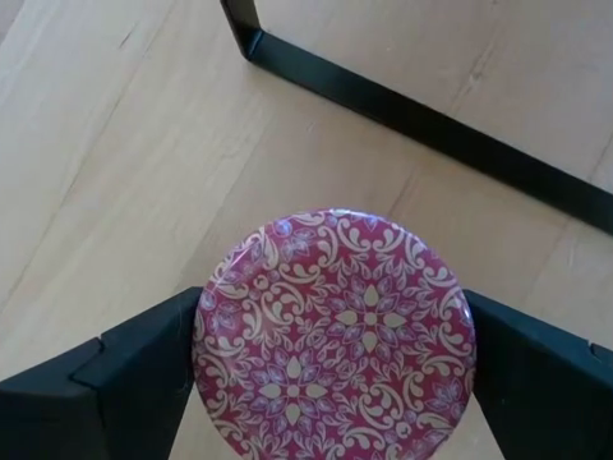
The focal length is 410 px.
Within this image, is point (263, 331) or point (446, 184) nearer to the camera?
point (263, 331)

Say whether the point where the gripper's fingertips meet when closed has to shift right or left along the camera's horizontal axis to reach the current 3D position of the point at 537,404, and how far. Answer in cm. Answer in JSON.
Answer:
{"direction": "right", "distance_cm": 3.6}

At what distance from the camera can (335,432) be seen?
0.278 ft

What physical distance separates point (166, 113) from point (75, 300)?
0.226 feet

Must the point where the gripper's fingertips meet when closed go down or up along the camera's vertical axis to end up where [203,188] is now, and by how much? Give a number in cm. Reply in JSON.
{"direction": "up", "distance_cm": 3.4}

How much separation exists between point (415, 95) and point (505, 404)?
0.09 meters

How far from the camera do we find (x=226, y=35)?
13.4cm

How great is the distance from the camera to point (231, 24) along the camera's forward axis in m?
0.12

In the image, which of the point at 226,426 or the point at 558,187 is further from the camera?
the point at 558,187

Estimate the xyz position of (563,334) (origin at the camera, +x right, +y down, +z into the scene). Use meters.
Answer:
(0.048, 0.019, 0.078)

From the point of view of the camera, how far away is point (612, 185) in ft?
0.42

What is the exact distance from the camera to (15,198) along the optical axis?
134 mm

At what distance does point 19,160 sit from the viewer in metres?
0.14

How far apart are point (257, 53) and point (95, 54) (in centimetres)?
5.5

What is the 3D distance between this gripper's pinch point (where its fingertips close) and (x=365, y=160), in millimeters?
49

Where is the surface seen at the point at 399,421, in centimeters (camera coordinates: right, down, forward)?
(1.9, 3.9, 8.4)

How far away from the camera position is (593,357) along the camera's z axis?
7.0cm

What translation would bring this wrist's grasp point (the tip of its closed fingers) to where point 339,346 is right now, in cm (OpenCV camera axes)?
(0.1, 0.4, -2.4)

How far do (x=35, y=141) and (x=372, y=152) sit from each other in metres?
0.11

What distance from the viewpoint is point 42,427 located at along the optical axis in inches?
1.80

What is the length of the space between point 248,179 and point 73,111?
0.211ft

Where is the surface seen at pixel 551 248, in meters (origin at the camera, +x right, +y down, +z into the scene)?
(0.074, 0.006, 0.128)

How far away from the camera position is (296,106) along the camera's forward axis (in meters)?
0.13

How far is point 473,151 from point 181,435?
0.419ft

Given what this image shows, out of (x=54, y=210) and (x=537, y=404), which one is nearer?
(x=537, y=404)
